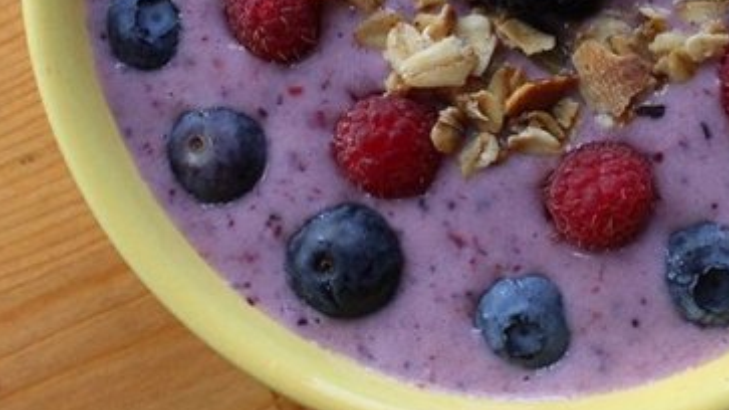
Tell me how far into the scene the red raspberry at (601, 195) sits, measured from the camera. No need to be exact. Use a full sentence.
The depth at the red raspberry at (601, 195) is 17 inches.
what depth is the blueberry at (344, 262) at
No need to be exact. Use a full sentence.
The range from the camera to the blueberry at (344, 262) is 17 inches.
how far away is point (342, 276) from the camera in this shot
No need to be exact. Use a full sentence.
Relative to the camera, point (342, 276) sits at a depth of 17 inches.
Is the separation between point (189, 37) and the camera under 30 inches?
yes
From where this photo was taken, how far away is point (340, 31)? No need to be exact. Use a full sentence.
Relative to the camera, point (340, 31) sits at a depth of 17 inches.
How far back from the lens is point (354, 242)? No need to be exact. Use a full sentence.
Point (354, 242) has a depth from the camera of 17 inches.
